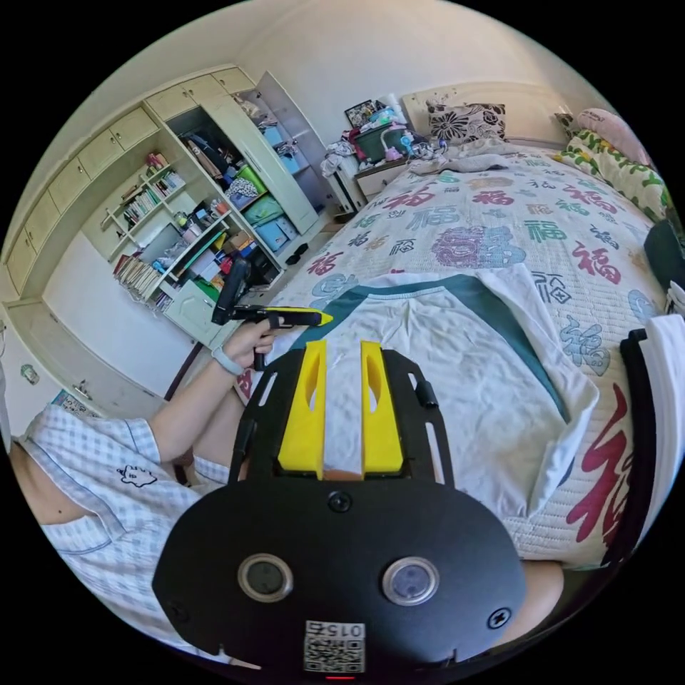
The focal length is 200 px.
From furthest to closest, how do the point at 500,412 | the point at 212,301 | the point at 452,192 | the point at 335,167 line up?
the point at 212,301 → the point at 335,167 → the point at 452,192 → the point at 500,412

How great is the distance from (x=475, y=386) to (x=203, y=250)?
2037 millimetres

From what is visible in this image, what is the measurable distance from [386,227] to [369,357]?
1.662 feet

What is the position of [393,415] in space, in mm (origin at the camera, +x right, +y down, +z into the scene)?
(19, 26, 74)

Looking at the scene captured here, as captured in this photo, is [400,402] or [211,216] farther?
[211,216]

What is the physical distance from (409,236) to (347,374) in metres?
0.334

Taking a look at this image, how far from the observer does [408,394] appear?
0.269ft

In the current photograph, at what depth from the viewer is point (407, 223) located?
1.442 ft

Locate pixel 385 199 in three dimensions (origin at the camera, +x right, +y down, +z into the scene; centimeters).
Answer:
(16.5, -58.7, 66.0)

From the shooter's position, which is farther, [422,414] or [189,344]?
[189,344]

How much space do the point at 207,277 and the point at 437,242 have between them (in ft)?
6.616

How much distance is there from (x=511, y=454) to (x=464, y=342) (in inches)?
5.29

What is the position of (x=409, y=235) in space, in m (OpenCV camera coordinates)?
(0.144, -0.248, 0.392)

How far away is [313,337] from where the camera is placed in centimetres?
35.0

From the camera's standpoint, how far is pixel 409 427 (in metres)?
0.069

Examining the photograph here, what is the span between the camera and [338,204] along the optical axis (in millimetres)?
2018

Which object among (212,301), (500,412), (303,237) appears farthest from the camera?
(303,237)

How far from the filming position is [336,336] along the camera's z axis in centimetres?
32.6

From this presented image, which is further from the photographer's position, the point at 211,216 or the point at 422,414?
the point at 211,216

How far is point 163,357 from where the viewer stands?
1.630 metres

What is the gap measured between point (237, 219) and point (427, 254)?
1.875 m

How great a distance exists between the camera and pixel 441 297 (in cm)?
26.6

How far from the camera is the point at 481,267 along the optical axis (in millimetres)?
255
